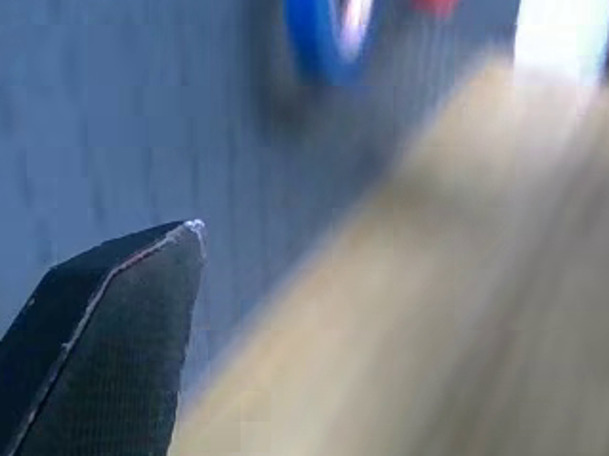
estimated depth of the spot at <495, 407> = 34.3 cm
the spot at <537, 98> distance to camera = 56.4 cm
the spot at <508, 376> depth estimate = 35.7 cm
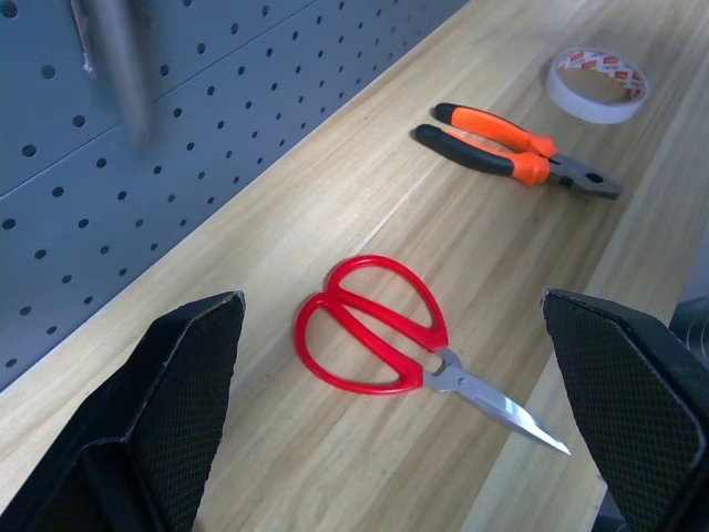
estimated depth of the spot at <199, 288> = 27.4 cm
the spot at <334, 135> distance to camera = 34.9 cm
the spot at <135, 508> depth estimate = 6.1 cm
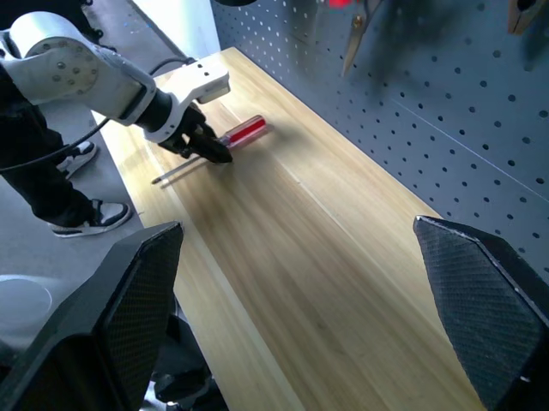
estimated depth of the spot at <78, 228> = 122.5 cm
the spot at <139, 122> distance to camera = 37.9 cm
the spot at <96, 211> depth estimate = 123.8 cm
